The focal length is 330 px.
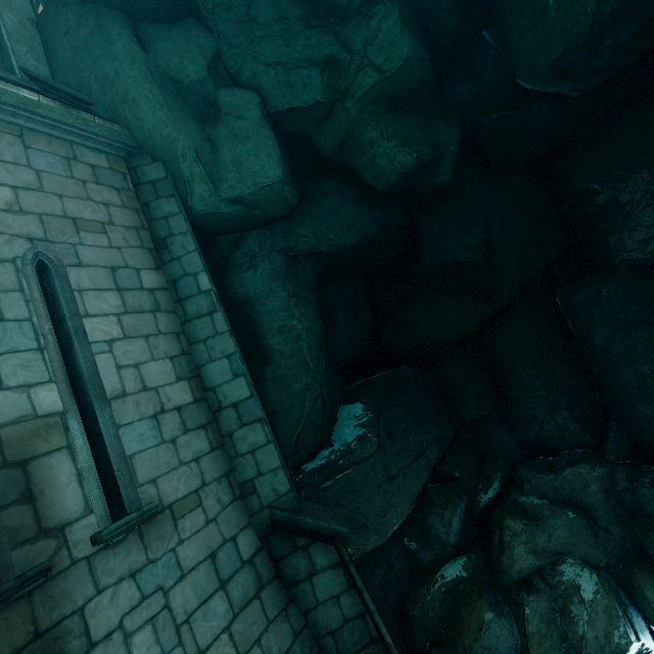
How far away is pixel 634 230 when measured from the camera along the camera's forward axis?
8539 mm

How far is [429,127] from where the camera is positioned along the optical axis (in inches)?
235

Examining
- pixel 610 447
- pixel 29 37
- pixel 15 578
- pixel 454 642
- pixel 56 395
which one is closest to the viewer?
pixel 15 578

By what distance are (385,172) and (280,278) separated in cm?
269

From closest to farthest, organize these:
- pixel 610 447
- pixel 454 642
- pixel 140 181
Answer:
pixel 140 181 < pixel 454 642 < pixel 610 447

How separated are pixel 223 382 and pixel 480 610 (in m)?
9.60

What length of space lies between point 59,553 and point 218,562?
1534 mm

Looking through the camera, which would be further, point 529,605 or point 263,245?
point 529,605

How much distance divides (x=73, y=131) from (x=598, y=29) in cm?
810

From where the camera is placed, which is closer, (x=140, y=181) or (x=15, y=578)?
(x=15, y=578)

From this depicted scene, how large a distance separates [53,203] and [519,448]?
1255 cm

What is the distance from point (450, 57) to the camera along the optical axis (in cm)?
694

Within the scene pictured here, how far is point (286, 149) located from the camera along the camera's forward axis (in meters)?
5.61

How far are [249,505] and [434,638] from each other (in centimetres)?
889

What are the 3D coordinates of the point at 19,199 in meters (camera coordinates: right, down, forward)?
(-3.49, -1.45, 3.72)

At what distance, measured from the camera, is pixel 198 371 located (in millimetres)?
4465

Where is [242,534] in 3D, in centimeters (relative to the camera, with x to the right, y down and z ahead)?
(-102, 252, 397)

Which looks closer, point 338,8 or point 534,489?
point 338,8

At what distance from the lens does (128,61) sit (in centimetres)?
493

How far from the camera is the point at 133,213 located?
4.80 metres

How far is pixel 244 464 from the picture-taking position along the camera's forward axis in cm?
426

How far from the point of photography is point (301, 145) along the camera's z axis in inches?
249

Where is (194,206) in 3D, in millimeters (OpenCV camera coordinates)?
(-2020, -1833, 4992)
